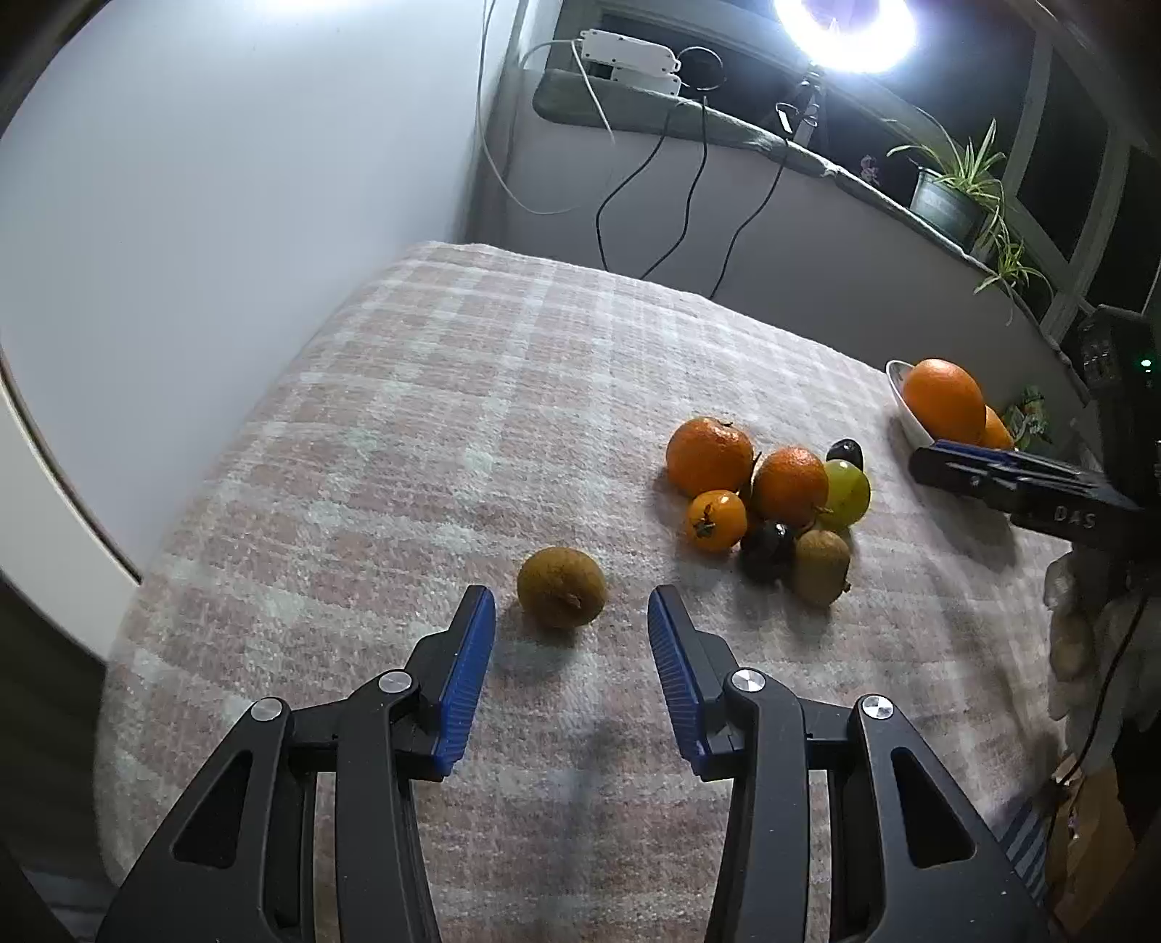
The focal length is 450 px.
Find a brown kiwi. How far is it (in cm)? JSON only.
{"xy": [562, 590], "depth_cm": 12.7}
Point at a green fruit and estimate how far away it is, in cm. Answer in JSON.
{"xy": [848, 499], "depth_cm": 18.9}
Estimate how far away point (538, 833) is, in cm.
9.3
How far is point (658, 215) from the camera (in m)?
0.525
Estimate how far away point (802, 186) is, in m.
0.473
